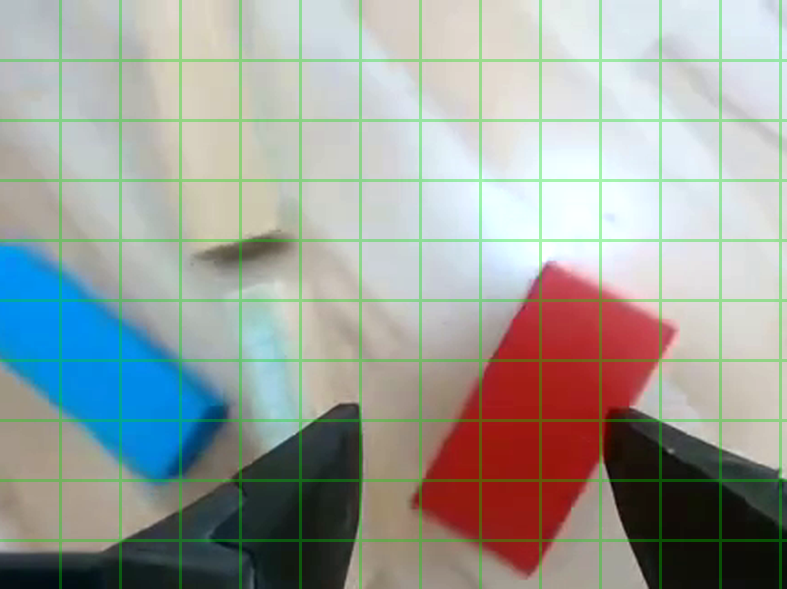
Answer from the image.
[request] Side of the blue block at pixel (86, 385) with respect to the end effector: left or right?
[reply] Left
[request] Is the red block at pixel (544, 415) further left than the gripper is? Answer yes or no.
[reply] No
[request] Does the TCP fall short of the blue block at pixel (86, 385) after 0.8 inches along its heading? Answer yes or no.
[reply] Yes
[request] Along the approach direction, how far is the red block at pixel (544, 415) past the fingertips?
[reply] 0.5 inches
